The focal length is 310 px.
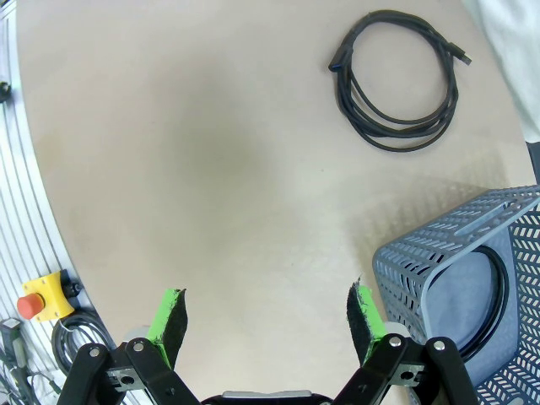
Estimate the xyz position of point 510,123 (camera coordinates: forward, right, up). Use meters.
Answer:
(0.310, 0.327, 0.115)

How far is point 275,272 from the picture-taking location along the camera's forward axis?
30.7 centimetres

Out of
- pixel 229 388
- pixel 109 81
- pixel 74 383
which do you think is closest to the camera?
pixel 74 383

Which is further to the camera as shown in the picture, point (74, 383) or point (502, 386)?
point (502, 386)

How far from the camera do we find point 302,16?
293 millimetres

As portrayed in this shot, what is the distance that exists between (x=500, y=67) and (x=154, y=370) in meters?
0.49

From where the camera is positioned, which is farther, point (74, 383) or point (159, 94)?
point (159, 94)

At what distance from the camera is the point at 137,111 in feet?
0.95

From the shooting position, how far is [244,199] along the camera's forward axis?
0.30m

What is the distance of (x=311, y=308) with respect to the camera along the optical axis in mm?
311

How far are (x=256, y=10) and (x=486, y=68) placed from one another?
30.8cm

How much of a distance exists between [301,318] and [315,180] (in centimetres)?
14.6

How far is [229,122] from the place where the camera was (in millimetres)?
296

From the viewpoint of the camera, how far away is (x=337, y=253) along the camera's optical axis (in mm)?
309

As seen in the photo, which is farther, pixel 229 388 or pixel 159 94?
pixel 229 388

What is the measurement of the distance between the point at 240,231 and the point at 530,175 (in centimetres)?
40.3

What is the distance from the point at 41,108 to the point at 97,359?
350mm

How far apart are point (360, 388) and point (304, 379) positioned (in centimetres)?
28.9

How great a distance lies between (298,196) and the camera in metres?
0.30

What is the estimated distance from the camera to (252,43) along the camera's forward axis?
0.960 ft

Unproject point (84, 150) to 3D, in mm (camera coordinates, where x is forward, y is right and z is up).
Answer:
(290, -205, 64)

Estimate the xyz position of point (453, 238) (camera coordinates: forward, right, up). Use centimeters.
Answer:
(22.6, 15.6, -2.5)

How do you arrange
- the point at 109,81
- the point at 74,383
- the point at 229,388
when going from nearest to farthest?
1. the point at 74,383
2. the point at 109,81
3. the point at 229,388
